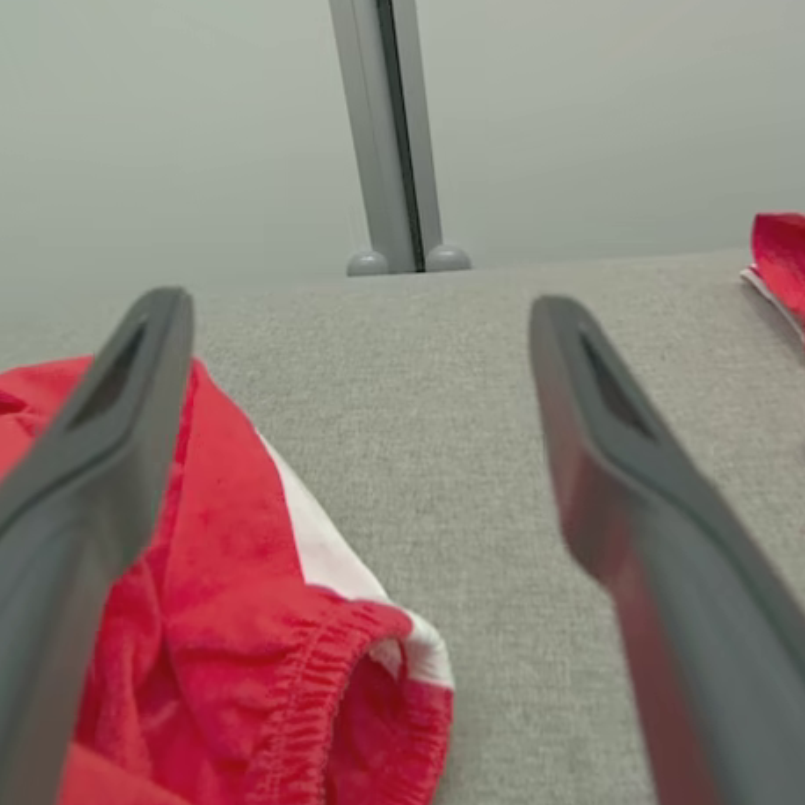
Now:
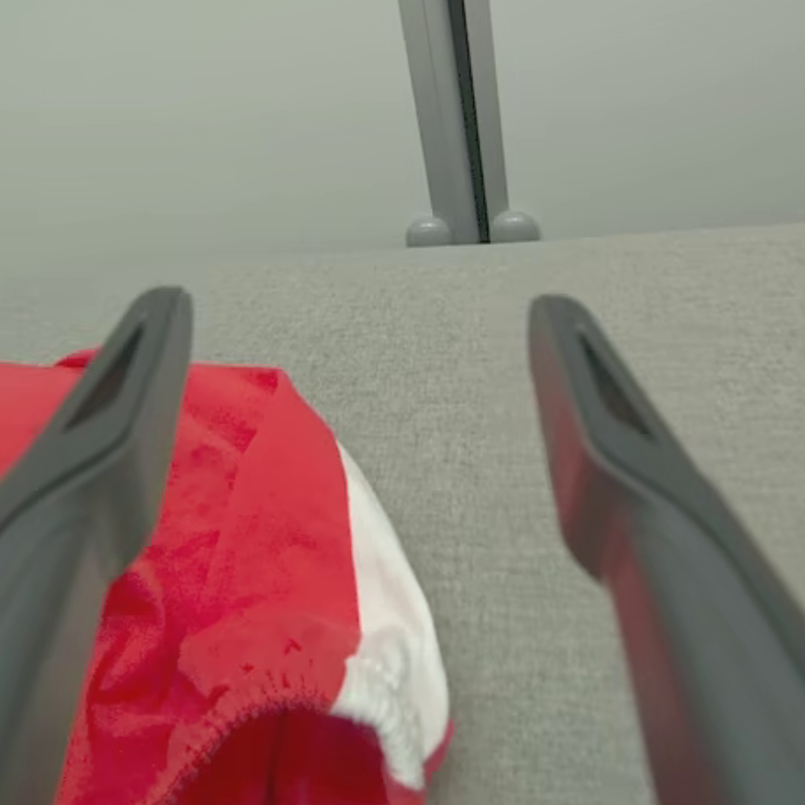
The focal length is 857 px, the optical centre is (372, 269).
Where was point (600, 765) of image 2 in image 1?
[479, 692]
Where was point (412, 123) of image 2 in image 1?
[352, 163]
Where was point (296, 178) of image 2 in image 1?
[242, 213]
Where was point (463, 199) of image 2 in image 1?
[400, 234]
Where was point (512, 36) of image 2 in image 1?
[443, 82]
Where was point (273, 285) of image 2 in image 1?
[217, 310]
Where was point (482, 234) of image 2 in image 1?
[417, 265]
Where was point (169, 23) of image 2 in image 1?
[122, 68]
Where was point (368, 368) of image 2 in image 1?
[300, 380]
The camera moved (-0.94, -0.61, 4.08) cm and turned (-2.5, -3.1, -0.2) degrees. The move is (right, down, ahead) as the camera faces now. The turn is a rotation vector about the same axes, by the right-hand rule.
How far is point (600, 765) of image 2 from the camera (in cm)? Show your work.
Same point in image 1: (479, 692)
Lens distortion: too large to triangulate
Depth: about 17.7 cm
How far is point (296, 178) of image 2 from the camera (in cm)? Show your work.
Same point in image 1: (242, 213)
Lens distortion: small
With the camera's turn undone = (242, 213) rotated by (2.5, 3.1, 0.2) degrees = (289, 175)
Parallax in x = 289 - 296 = -7 px, too small to triangulate
Depth: about 71.8 cm
